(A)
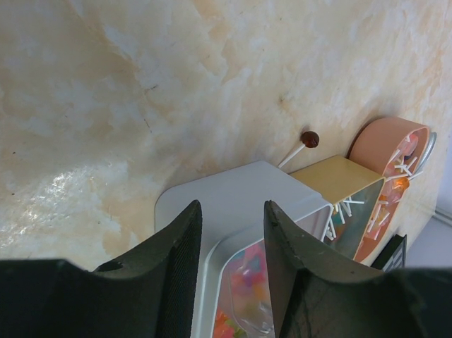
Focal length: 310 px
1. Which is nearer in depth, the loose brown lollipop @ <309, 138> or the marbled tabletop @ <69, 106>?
marbled tabletop
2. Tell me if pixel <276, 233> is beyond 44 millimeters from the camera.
yep
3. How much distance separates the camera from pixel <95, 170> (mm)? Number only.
152
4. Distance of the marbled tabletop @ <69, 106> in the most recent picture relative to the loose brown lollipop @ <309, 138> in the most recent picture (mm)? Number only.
180
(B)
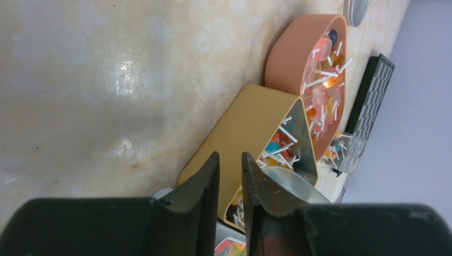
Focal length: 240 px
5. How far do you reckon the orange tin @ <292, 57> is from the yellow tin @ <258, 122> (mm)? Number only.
67
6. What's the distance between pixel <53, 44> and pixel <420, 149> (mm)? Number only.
984
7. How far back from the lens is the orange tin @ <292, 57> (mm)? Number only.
200
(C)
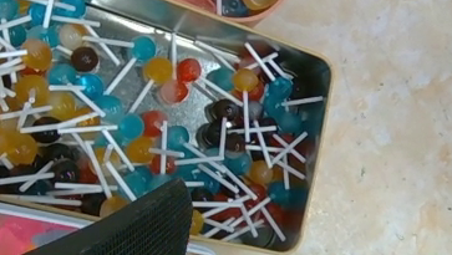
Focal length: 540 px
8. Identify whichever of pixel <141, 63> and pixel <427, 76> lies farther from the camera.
pixel <427, 76>
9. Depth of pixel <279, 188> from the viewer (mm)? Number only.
317
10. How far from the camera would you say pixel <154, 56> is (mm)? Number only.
319
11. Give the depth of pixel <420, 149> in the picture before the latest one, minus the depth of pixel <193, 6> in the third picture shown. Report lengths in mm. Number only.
470
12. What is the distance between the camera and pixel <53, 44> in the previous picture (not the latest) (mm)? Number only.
101
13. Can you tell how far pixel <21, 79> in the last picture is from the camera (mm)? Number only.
297
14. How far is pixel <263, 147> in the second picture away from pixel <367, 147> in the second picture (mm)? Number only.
859
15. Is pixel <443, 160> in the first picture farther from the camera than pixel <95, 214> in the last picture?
yep
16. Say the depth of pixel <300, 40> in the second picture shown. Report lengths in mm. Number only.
202
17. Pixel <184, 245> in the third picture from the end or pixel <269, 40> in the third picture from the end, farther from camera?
pixel <269, 40> in the third picture from the end
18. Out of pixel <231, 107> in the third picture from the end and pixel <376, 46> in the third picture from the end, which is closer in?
pixel <231, 107> in the third picture from the end
